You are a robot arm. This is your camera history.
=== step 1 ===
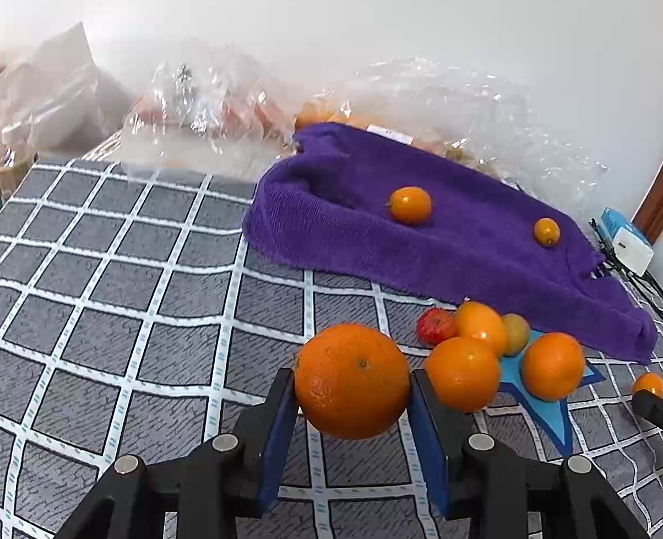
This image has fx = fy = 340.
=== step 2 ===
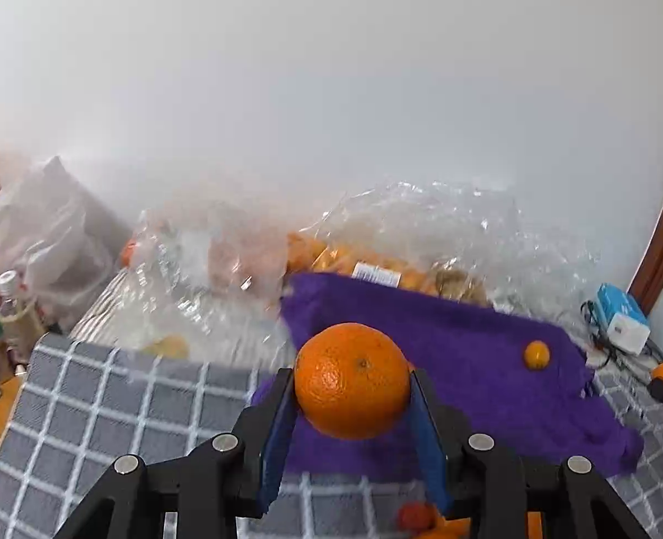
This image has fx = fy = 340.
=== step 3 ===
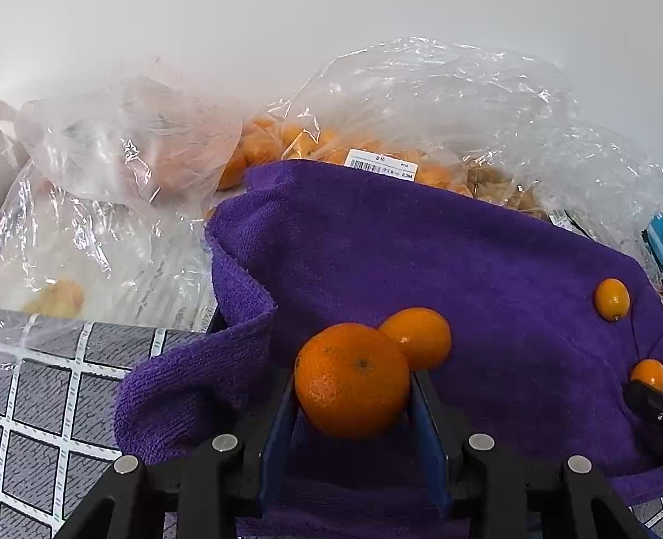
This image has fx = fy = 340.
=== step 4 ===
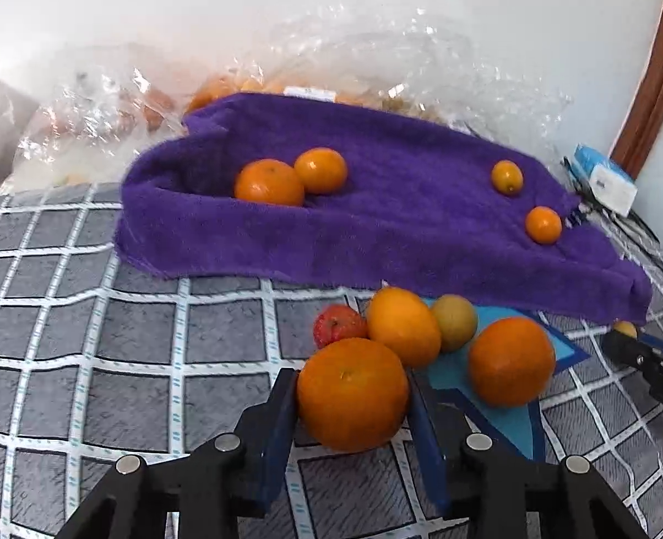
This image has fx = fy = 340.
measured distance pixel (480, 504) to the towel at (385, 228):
12.6 cm
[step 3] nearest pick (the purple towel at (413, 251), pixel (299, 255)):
pixel (299, 255)
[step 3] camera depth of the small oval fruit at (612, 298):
19.4 cm
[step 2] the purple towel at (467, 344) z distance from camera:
36.0 cm
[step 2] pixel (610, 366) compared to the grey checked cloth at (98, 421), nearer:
the grey checked cloth at (98, 421)
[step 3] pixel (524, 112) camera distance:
28.4 cm
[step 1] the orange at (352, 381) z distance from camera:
9.8 cm
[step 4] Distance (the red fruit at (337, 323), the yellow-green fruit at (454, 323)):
5.4 cm
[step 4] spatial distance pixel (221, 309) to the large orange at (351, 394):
8.3 cm
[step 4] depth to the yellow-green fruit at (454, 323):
14.6 cm
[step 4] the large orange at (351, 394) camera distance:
9.6 cm
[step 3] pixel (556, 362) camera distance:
16.9 cm
